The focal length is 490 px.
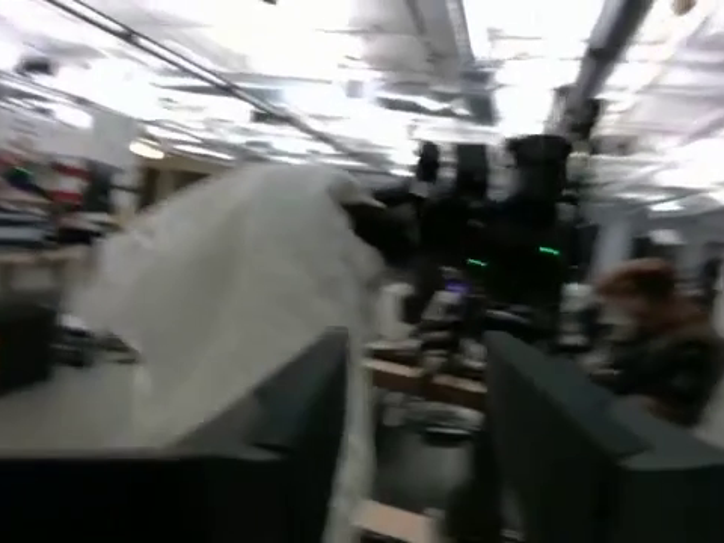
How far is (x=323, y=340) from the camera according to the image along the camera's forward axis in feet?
0.33

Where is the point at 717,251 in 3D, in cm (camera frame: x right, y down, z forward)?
(333.5, -19.1, 445.1)

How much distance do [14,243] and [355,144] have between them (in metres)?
3.08

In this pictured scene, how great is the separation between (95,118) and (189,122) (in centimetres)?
90.1

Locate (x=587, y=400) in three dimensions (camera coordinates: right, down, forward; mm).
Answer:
(33, 19, 71)

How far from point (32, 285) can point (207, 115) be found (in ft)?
8.00

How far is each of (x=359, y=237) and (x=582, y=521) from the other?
0.35 metres

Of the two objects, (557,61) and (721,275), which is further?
(721,275)

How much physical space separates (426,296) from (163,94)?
5.38 meters

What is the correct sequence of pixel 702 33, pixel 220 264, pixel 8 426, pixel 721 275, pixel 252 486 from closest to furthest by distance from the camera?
pixel 252 486
pixel 220 264
pixel 8 426
pixel 702 33
pixel 721 275

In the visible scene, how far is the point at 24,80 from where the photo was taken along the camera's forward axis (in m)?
4.67

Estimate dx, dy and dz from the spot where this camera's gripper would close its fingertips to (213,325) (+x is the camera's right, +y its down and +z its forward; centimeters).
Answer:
(-12.3, 2.0, 25.6)

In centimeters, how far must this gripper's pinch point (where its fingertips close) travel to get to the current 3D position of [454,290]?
27.3

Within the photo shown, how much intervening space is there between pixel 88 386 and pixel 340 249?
367.4 cm

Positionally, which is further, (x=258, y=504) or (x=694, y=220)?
(x=694, y=220)

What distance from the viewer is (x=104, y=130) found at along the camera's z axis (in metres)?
5.02

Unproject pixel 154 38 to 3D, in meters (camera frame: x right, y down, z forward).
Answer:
(-1.848, -2.079, 4.390)

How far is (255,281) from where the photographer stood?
0.37 metres

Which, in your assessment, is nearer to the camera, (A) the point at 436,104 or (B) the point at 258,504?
(B) the point at 258,504

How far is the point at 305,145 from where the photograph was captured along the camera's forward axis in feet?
16.83

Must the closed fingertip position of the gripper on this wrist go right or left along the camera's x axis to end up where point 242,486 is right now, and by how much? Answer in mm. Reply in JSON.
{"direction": "left", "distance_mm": 24}

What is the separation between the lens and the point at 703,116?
441.4 cm

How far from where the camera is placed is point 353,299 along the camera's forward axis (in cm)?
39.1

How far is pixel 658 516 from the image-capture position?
51 millimetres

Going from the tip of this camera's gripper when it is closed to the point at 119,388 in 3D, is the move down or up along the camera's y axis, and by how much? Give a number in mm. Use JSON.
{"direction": "down", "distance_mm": 812}

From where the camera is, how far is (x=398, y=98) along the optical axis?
15.821 feet

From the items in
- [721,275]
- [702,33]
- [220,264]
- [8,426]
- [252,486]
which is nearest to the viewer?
[252,486]
